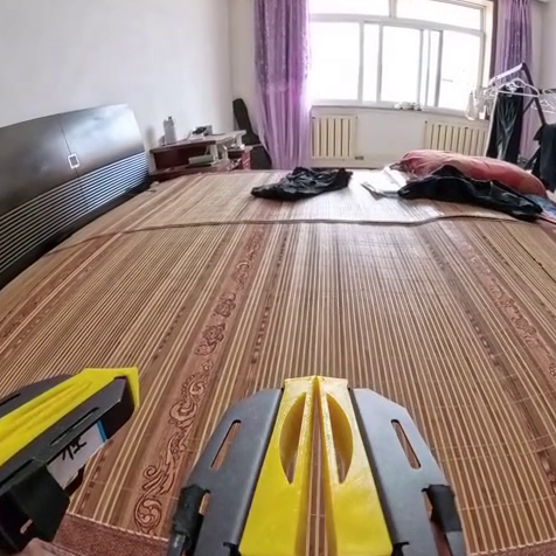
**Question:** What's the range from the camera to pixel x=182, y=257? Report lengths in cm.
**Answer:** 118.0 centimeters

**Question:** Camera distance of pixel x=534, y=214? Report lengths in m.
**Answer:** 1.260 meters

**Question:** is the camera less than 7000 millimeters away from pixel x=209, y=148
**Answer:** yes

